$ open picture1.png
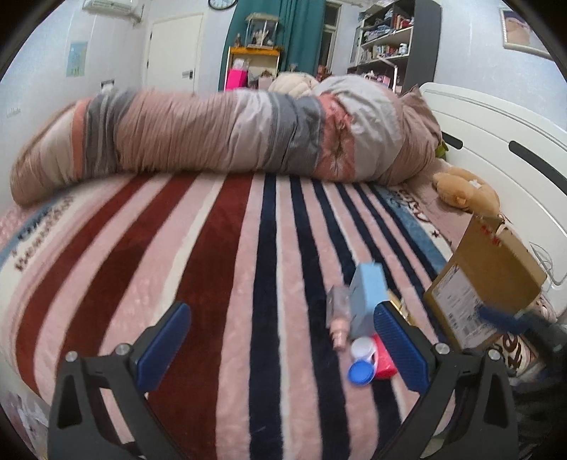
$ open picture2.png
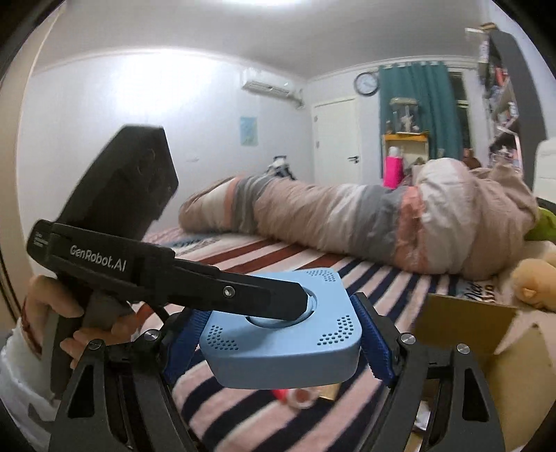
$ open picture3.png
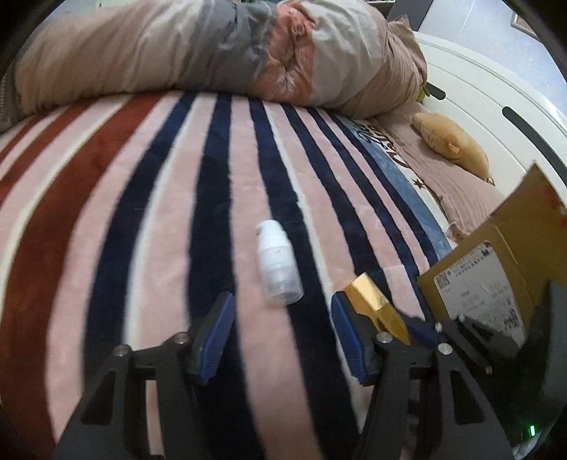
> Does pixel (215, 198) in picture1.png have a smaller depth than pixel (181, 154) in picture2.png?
yes
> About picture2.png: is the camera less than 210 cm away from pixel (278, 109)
no
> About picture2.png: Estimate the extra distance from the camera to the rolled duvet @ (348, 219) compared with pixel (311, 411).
44.1 cm
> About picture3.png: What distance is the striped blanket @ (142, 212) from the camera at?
14.7 cm
